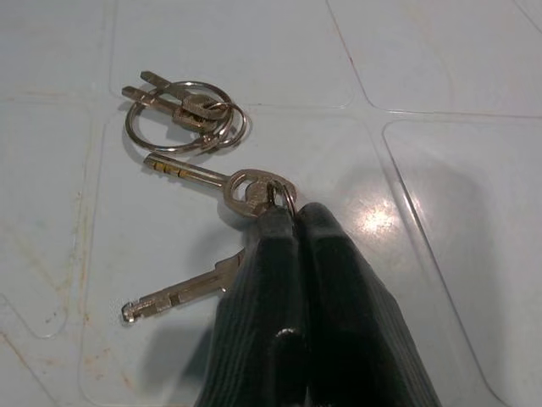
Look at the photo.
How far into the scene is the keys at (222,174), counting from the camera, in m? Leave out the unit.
0.120
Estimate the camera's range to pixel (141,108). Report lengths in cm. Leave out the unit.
13.4
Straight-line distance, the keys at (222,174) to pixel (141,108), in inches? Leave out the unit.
1.8
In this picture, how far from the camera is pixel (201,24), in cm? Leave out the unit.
16.3
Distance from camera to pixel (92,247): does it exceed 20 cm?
No.
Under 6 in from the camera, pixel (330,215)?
Yes.
